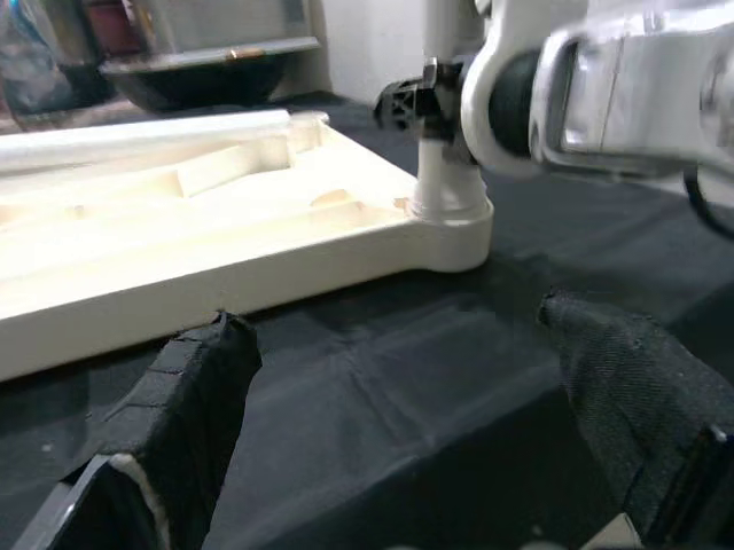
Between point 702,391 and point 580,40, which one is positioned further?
point 580,40

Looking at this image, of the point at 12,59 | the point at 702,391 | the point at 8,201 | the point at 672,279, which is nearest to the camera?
the point at 702,391

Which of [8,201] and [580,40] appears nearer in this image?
[580,40]

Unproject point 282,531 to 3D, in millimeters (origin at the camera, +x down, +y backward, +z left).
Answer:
(84, -155, 30)

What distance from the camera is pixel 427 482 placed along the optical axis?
0.560 ft

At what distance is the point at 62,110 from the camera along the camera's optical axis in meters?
1.02

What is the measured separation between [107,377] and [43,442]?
39mm

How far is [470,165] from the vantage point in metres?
0.27

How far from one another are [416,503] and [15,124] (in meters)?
1.19

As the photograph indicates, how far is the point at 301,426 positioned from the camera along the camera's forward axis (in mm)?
193

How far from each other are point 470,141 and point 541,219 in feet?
0.48

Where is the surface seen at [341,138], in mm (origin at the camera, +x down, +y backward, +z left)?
(-135, -457, 31)

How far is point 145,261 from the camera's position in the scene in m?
0.27

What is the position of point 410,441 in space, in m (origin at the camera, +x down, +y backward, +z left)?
(0.064, -0.183, -0.014)

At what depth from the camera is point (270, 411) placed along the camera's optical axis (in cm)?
20.2

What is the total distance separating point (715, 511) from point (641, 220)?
31.9 centimetres

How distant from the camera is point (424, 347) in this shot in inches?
9.10

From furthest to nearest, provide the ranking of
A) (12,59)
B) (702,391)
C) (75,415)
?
(12,59)
(75,415)
(702,391)

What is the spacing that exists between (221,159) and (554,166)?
38.2cm

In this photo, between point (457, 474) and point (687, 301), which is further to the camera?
point (687, 301)

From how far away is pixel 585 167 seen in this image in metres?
0.19

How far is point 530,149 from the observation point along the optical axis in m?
0.21

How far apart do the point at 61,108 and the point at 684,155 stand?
3.975 ft
